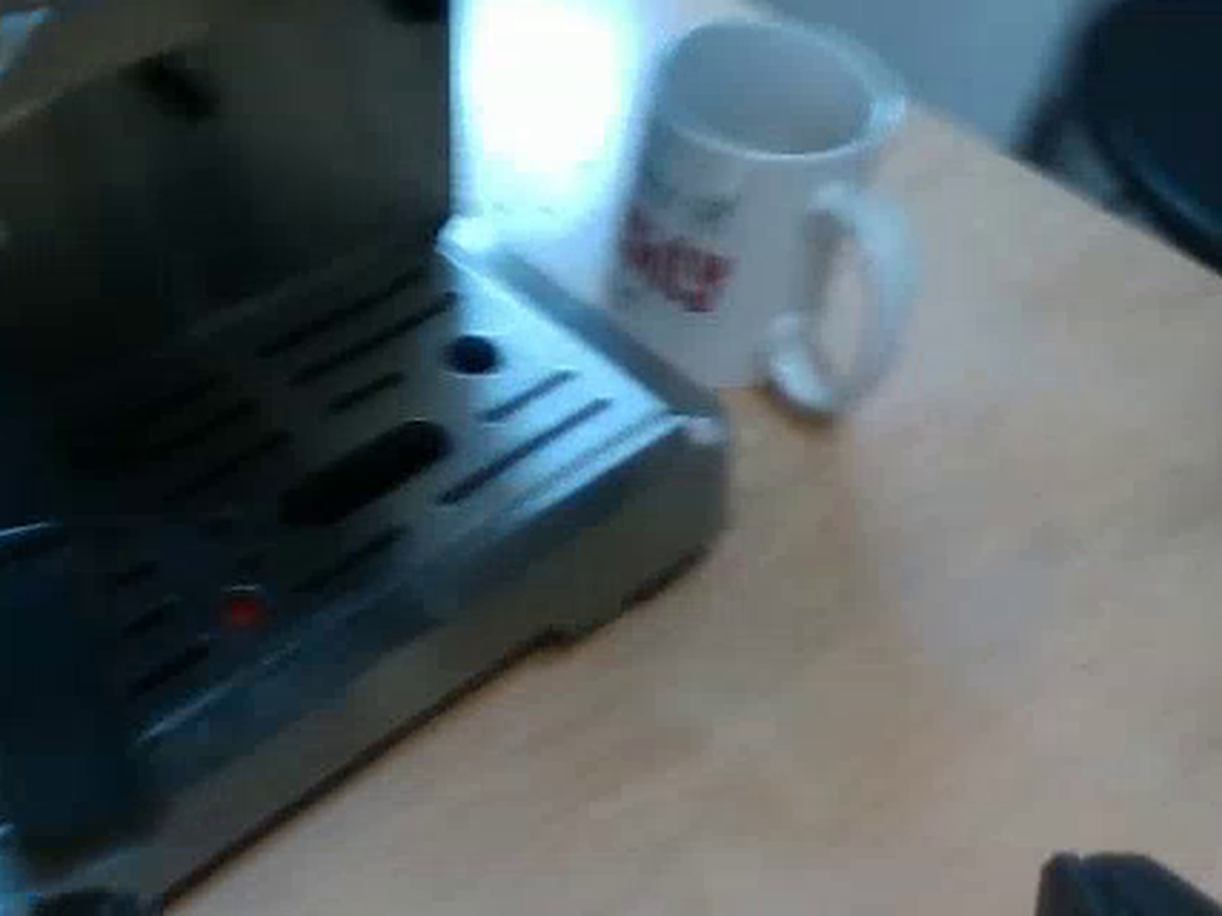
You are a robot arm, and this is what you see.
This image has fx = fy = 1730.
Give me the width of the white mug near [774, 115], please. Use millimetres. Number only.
89

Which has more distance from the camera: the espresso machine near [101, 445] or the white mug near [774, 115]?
white mug

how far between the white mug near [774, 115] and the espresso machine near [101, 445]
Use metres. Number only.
0.268

